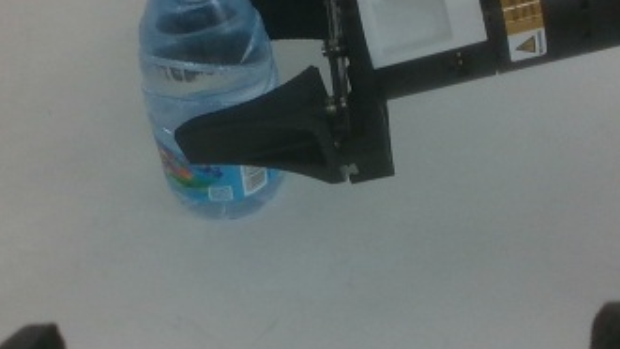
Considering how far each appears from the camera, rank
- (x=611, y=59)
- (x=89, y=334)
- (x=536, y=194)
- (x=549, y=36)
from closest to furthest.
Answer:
(x=549, y=36) → (x=89, y=334) → (x=536, y=194) → (x=611, y=59)

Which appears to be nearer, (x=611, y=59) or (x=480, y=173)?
(x=480, y=173)

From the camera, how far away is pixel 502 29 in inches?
13.07

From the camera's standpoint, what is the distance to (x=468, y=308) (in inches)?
16.39

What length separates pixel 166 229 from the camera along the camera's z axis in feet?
1.488

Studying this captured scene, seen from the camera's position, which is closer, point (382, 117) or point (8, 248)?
point (382, 117)

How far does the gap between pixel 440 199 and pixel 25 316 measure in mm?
221

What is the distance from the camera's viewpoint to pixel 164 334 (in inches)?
16.32

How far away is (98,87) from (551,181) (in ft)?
0.897

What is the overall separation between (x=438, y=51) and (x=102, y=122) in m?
0.243

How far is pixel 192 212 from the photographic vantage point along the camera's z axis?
0.459m

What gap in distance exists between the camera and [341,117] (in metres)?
0.344

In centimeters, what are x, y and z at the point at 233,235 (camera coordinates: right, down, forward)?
(-4.0, 3.2, 44.9)

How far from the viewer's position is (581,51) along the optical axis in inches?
13.63

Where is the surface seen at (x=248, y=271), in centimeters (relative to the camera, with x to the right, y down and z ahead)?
(-3.1, 4.9, 43.5)

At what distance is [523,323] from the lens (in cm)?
41.0

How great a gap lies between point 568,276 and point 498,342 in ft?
0.172

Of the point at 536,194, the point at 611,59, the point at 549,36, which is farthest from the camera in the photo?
the point at 611,59

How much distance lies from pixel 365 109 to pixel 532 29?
0.073 metres

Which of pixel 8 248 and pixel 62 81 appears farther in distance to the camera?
pixel 62 81

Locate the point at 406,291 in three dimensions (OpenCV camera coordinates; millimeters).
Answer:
(48, 58, 424)

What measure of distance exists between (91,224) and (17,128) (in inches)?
3.54

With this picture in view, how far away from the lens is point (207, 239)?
17.64 inches
